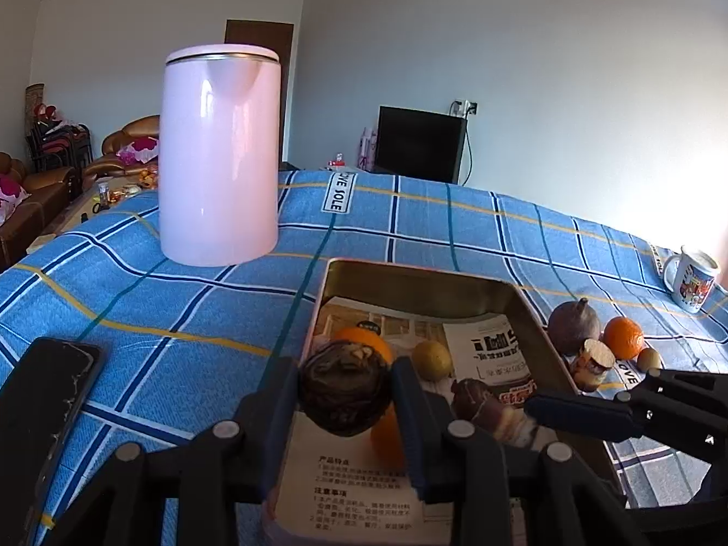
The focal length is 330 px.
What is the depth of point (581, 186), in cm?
112.8
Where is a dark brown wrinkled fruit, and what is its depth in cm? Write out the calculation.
Pixel: (346, 377)
Endpoints: (314, 422), (375, 351)
Size in the image = √((375 - 314)² + (422 - 351)²) = 94 px
Real size ≈ 3.3 cm
Distance from the camera = focal length × real size / size in the image = 330 × 3.3 / 94 = 11.6 cm
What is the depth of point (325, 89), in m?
3.070
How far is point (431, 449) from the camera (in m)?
0.073
